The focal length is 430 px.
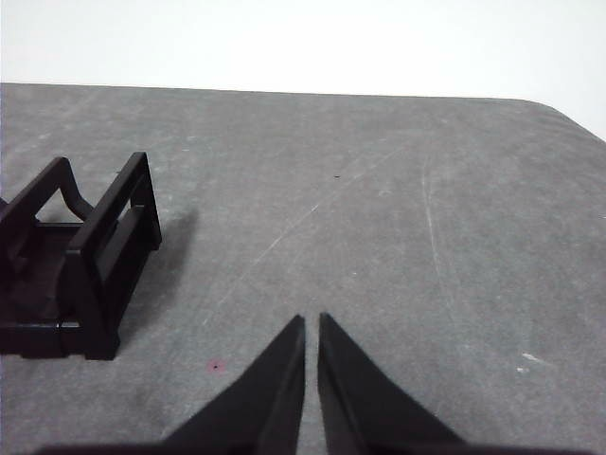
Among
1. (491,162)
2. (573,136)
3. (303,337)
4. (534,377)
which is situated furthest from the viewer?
(573,136)

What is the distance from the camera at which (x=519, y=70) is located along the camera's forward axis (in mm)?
684

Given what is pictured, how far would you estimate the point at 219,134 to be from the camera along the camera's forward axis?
0.53 meters

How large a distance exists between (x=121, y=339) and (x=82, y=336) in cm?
2.7

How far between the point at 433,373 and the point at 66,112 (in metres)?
0.56

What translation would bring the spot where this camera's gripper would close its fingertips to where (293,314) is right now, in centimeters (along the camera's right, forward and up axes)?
(-1.3, 16.3, -2.9)

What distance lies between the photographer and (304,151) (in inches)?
19.84

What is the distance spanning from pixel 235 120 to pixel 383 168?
0.727 ft

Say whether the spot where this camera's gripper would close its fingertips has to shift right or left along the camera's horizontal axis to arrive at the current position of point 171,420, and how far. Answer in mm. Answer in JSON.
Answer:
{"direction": "left", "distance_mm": 72}

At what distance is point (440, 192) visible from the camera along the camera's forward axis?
43.8cm

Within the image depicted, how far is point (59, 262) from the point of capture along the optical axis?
30.7 cm

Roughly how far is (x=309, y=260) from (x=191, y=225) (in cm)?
10.9

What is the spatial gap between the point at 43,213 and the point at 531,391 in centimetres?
39.3

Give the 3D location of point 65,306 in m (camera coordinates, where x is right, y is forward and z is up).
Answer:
(-0.141, 0.247, -0.046)

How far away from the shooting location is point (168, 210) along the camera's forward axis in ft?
1.25

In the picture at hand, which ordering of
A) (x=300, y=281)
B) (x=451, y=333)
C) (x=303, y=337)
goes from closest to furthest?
(x=303, y=337) → (x=451, y=333) → (x=300, y=281)

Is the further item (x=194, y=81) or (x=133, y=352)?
(x=194, y=81)

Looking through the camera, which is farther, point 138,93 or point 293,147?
point 138,93

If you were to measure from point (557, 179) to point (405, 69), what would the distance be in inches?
12.12

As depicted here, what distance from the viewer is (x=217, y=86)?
26.94 inches

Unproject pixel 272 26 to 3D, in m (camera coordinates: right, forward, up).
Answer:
(-0.057, 0.638, 0.298)

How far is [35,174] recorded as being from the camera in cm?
42.4

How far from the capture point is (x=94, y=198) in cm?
39.3

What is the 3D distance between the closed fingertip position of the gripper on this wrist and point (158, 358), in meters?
0.16

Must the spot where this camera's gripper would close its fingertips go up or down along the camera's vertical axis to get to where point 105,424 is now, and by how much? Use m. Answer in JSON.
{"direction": "down", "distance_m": 0.070}

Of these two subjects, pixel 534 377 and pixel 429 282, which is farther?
pixel 429 282

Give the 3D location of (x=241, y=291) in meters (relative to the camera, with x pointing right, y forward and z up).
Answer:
(-0.048, 0.301, -0.046)
